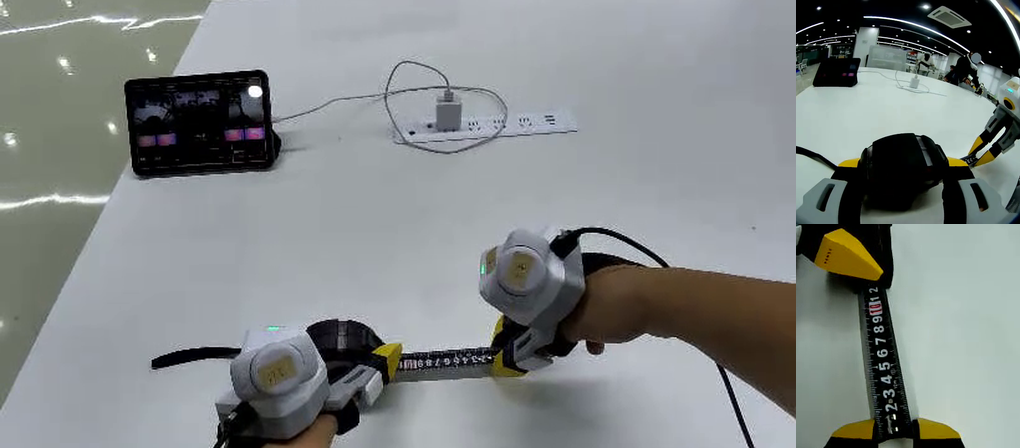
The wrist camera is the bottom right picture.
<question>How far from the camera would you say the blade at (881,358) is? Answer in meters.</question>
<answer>0.123 m</answer>
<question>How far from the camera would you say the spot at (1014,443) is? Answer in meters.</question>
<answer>0.124 m</answer>
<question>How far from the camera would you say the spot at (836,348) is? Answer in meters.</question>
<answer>0.150 m</answer>
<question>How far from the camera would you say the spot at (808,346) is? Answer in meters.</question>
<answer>0.149 m</answer>
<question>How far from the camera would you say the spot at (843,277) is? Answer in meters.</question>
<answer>0.182 m</answer>
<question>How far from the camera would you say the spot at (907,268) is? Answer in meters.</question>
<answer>0.186 m</answer>
